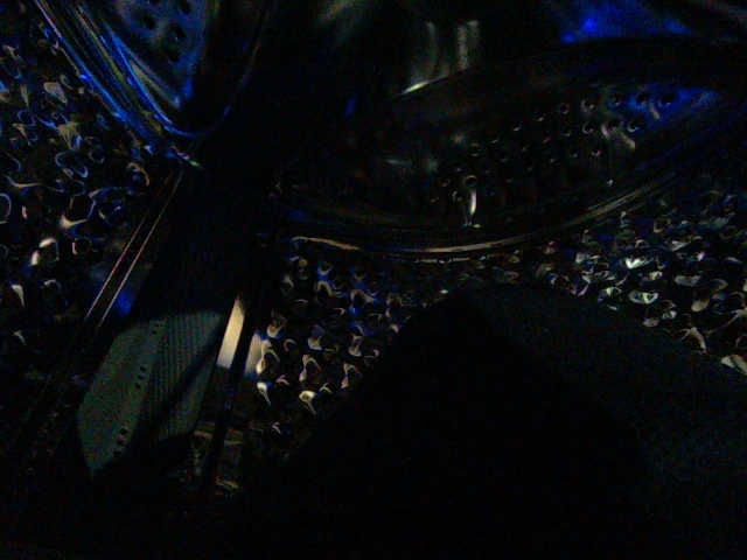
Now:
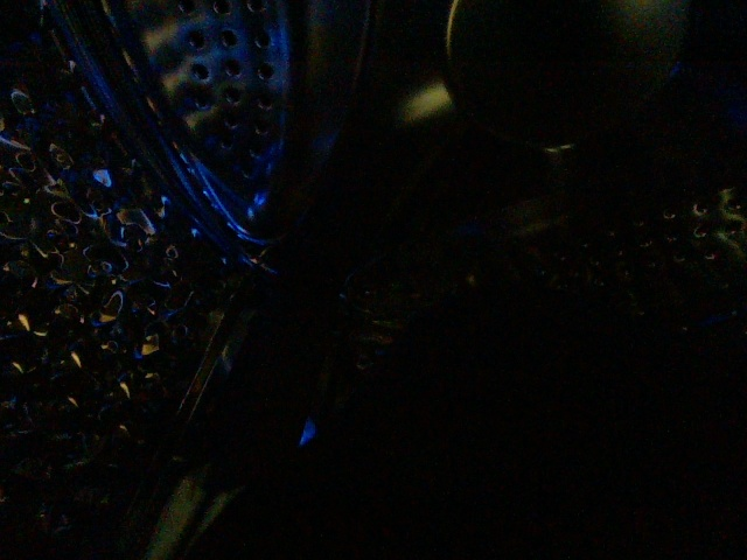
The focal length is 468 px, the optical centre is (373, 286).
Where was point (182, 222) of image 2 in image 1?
[105, 109]
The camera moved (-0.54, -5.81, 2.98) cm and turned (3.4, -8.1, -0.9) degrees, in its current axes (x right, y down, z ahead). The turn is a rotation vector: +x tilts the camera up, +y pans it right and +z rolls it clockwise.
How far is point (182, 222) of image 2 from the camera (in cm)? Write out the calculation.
Same point in image 1: (105, 109)
Lens distortion: small
With the camera's turn undone = (105, 109) rotated by (-3.4, 8.1, 0.9) degrees = (193, 147)
Shift in y = 147 − 222 = -75 px
Pixels from centre = 147 − 286 = -139 px
Depth = (focal length × move down − pixels from centre × move ahead) ÷ shift = (468 × (-5.81) − (-139) × 2.98) ÷ (-75) = (-2719.08 − (-414.22)) ÷ (-75) = -2304.86 ÷ (-75) = 30.7 cm
